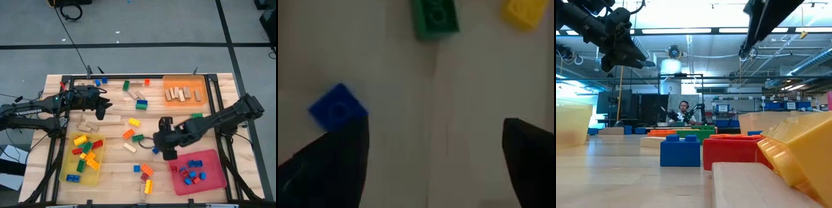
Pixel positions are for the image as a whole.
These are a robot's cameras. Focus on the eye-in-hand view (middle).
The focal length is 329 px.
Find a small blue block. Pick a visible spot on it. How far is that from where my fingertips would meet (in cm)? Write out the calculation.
Where the fingertips would meet: pixel (440, 128), depth ~ 10.9 cm
Small blue block: pixel (337, 105), depth ~ 24.0 cm
Ahead = object depth - fingertip depth = 24.0 - 10.9 = 13.1 cm
Right of the fingertips ~ -6.3 cm
Down from the fingertips ~ 0.6 cm
Straight-line distance = sqrt(ahead**2 + right**2 + down**2) = sqrt(13.1**2 + (-6.3)**2 + 0.6**2) = 14.5 cm
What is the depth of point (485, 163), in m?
0.289
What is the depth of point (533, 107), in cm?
30.4
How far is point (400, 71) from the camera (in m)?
0.276
